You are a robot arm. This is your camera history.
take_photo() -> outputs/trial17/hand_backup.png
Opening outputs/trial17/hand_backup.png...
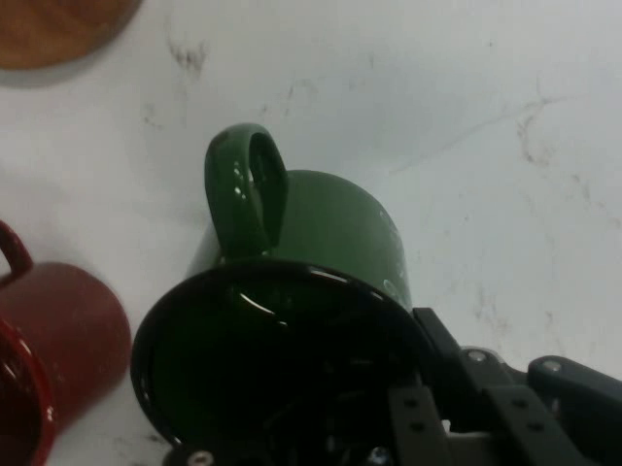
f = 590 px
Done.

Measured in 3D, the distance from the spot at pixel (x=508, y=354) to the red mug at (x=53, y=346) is 8.9 inches.
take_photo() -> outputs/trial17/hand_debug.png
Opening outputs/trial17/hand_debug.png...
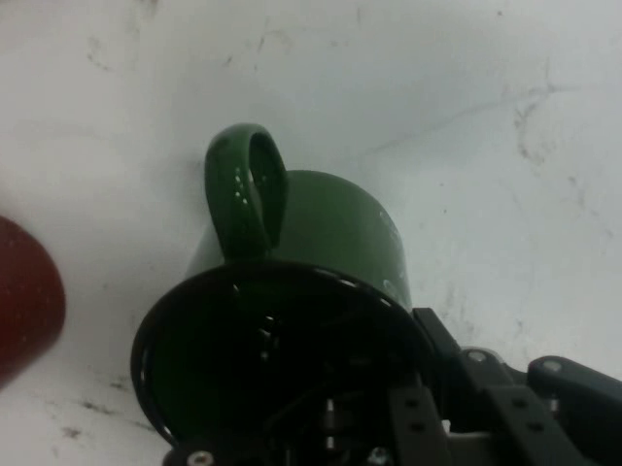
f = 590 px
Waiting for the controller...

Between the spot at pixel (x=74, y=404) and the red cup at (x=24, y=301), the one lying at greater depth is the spot at pixel (x=74, y=404).
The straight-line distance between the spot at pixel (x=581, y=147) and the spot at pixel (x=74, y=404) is 11.4 inches.
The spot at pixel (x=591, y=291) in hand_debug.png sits 10.6 inches from the camera.
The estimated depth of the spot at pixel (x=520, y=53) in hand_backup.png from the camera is 11.2 inches.
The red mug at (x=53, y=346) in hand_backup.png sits 10.9 inches from the camera.
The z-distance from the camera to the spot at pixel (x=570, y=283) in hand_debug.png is 10.6 inches.
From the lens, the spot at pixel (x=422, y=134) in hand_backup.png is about 11.7 inches away.
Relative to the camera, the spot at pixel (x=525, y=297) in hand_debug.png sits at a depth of 10.8 inches.
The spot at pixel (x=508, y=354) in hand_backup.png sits 12.1 inches from the camera.
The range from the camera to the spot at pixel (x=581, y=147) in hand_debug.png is 10.0 inches.
